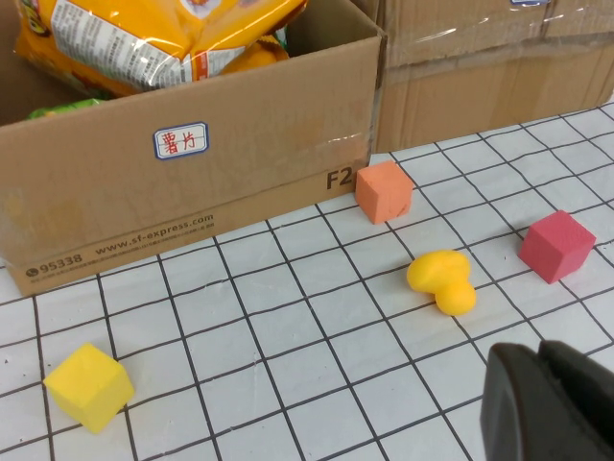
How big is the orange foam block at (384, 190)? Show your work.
True size ~ 5.2 cm
Edges: (357, 201), (412, 181)
Apparent size = sqrt((412 - 357)**2 + (201 - 181)**2) = 59 px
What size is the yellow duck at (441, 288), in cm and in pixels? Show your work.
True size ~ 4.8 cm
Edges: (434, 251), (447, 314)
Apparent size = sqrt((447 - 434)**2 + (314 - 251)**2) = 64 px
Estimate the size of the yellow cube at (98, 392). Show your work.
True size ~ 4.6 cm
Edges: (64, 362), (117, 410)
Apparent size = sqrt((117 - 64)**2 + (410 - 362)**2) = 72 px
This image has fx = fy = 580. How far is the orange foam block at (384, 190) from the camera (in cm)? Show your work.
Depth = focal length * true size / apparent size = 580 * 5.2 / 59 = 51.1 cm
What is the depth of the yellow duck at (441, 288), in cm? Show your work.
Depth = focal length * true size / apparent size = 580 * 4.8 / 64 = 43.5 cm
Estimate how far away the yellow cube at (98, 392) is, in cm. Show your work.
Depth = focal length * true size / apparent size = 580 * 4.6 / 72 = 37.1 cm
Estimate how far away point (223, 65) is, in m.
0.37
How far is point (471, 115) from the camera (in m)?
0.57
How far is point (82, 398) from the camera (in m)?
0.34
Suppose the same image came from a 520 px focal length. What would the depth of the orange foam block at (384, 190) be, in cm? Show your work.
Depth = focal length * true size / apparent size = 520 * 5.2 / 59 = 45.8 cm
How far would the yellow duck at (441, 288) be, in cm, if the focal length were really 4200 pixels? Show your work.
Depth = focal length * true size / apparent size = 4200 * 4.8 / 64 = 315.0 cm
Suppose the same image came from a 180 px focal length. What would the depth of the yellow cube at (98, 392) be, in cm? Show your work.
Depth = focal length * true size / apparent size = 180 * 4.6 / 72 = 11.5 cm
